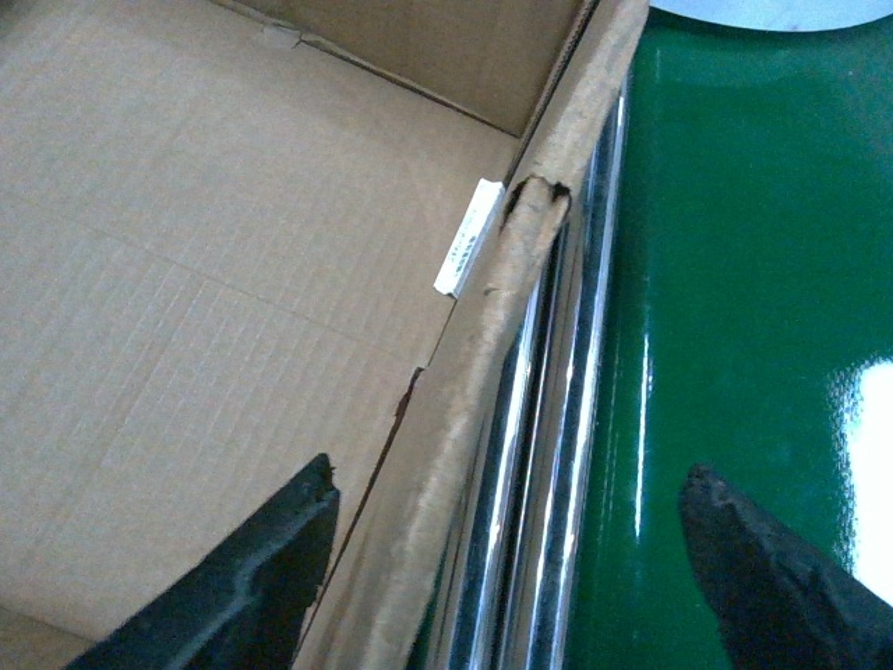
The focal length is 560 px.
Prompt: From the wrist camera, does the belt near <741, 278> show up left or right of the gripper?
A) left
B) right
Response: B) right

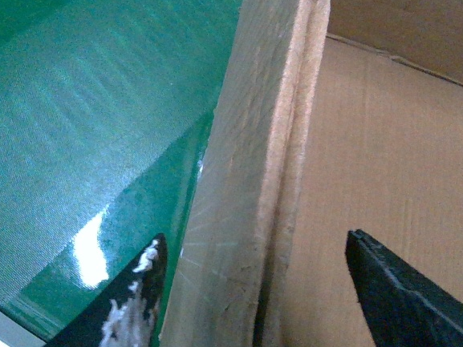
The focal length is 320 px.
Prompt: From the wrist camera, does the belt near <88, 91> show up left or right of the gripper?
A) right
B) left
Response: B) left

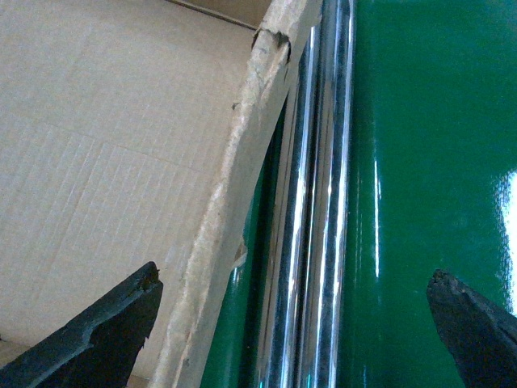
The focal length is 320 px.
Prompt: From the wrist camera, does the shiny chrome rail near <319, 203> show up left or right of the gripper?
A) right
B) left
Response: A) right

